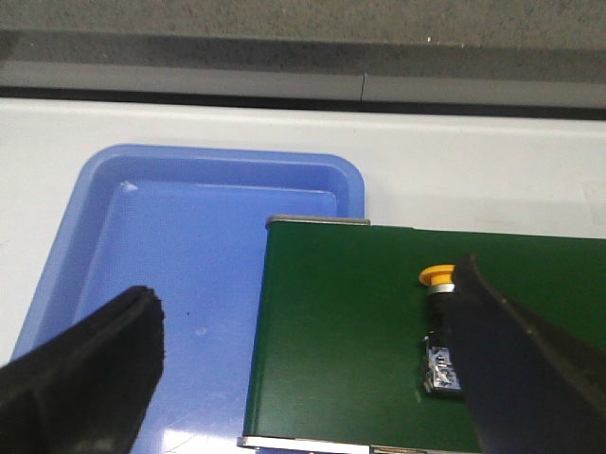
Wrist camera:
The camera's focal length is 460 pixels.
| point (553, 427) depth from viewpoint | 7.3 centimeters |
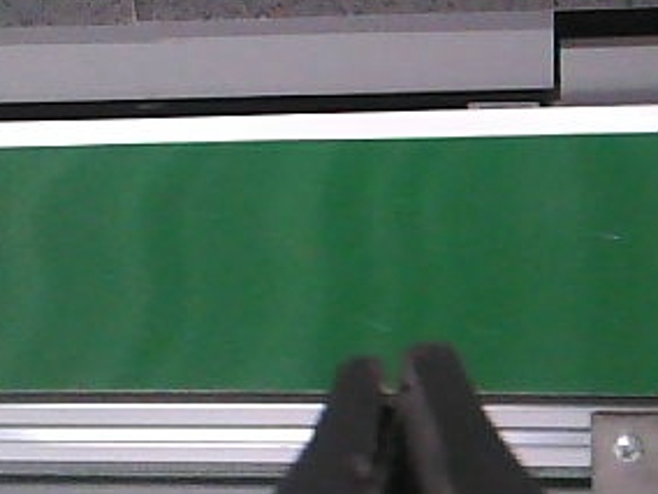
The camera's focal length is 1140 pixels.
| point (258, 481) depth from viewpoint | 35.2 centimeters |
